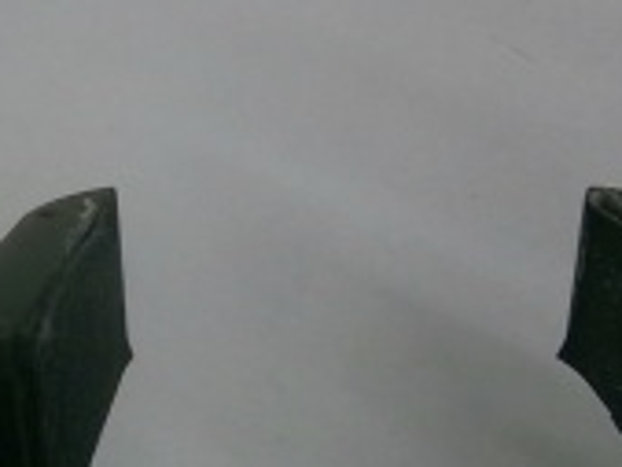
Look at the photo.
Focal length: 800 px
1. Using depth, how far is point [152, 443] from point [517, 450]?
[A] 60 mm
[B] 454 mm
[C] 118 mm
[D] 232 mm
A
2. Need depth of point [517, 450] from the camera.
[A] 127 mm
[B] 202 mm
A
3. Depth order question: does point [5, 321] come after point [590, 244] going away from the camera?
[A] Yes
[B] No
B
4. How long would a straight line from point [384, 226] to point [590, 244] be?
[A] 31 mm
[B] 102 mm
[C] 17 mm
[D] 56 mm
D
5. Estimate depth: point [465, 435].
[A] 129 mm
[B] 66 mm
A
